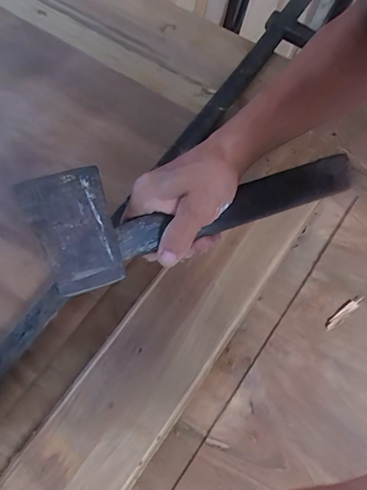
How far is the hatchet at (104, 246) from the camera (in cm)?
37.4
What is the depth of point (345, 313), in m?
0.455
